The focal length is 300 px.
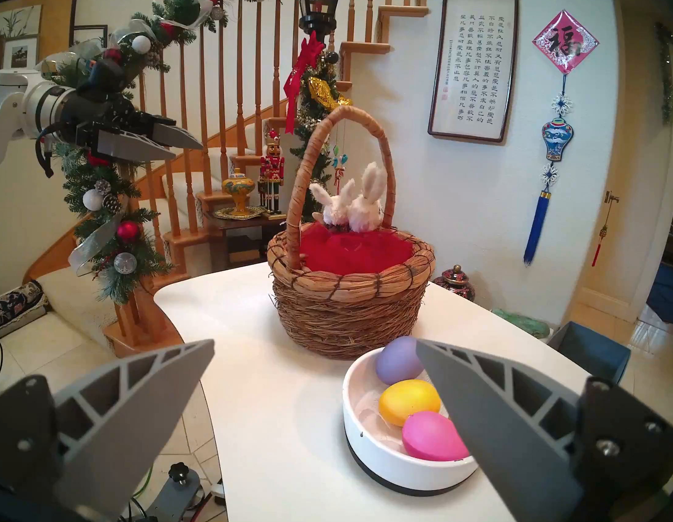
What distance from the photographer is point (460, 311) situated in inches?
19.54

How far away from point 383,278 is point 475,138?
4.489 feet

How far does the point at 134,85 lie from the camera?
1.023m

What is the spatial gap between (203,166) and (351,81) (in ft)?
2.921

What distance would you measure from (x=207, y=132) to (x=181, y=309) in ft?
4.031

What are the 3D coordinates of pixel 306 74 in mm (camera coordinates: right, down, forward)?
(-119, -796, 1213)

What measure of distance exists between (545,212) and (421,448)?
1440 millimetres

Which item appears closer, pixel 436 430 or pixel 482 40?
pixel 436 430

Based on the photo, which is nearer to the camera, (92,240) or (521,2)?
(92,240)

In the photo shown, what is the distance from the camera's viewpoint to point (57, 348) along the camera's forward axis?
4.329 feet

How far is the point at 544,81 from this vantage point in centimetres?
114.1

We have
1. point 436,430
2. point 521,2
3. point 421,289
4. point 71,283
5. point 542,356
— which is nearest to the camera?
point 436,430

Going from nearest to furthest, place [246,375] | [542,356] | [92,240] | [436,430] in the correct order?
[436,430] < [246,375] < [542,356] < [92,240]

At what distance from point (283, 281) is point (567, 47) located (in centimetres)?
153.5

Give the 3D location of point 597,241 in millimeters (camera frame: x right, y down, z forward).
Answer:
(1356, -100, 1401)

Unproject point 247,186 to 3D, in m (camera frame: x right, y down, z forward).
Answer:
(-0.395, -0.336, 1.309)

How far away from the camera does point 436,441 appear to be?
8.26 inches

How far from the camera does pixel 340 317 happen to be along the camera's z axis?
32.7cm

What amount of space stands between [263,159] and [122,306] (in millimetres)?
863

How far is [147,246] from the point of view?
1016 mm

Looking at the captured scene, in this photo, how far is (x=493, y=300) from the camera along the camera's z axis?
60.74 inches

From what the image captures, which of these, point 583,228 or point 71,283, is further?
point 71,283

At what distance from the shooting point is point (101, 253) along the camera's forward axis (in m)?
0.919
